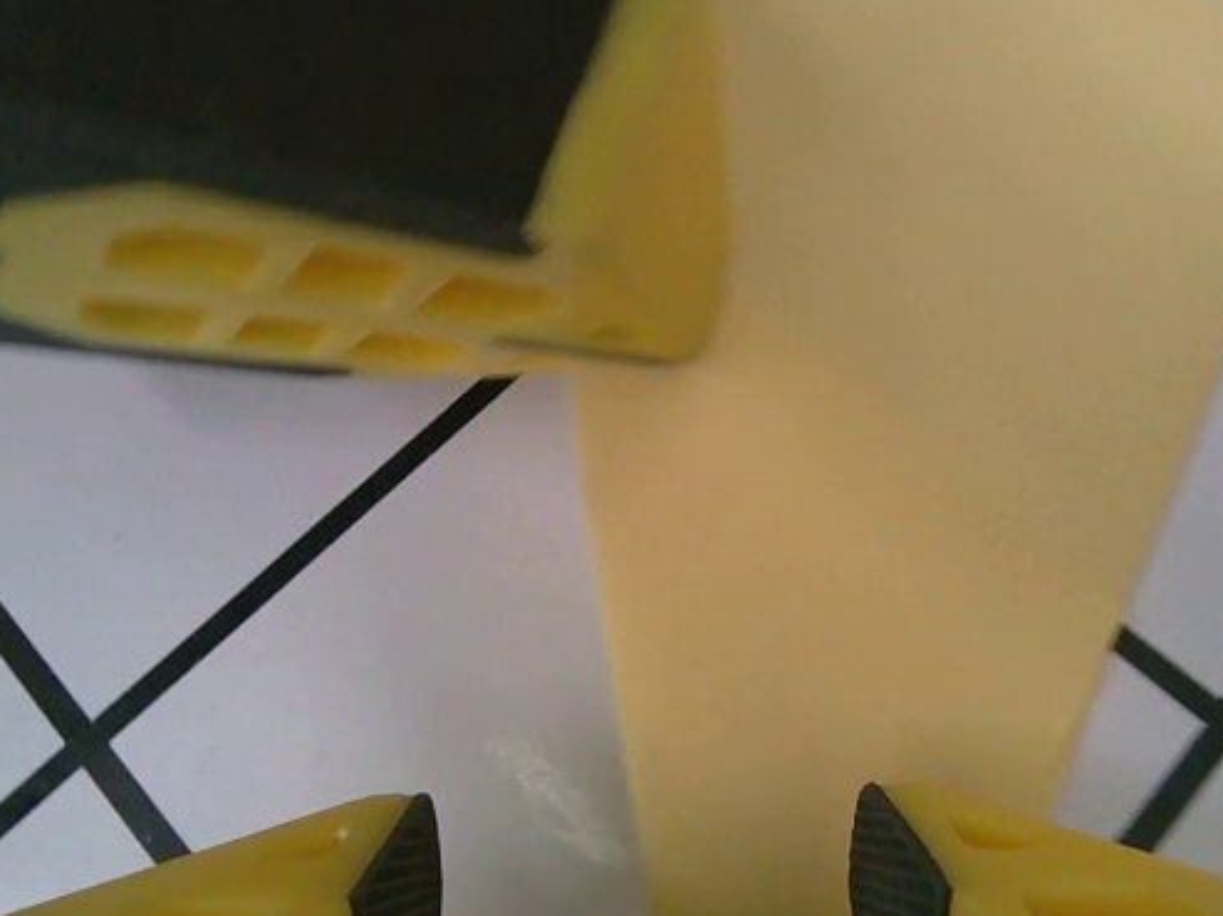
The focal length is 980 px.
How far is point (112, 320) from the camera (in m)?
0.082
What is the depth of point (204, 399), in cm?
14.2
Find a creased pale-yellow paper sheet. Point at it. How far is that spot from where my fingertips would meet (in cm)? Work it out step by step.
Where the fingertips would meet: pixel (647, 844), depth ≈ 9.3 cm
Creased pale-yellow paper sheet: pixel (1018, 149), depth ≈ 14.8 cm
Forward = object depth - fingertip depth = 14.8 - 9.3 = 5.5 cm
Right of the fingertips ≈ 5.8 cm
Down from the fingertips ≈ -8.5 cm
Straight-line distance = sqrt(forward^2 + right^2 + down^2) = sqrt(5.5^2 + 5.8^2 + (-8.5)^2) = 11.7 cm
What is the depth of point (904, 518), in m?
0.129
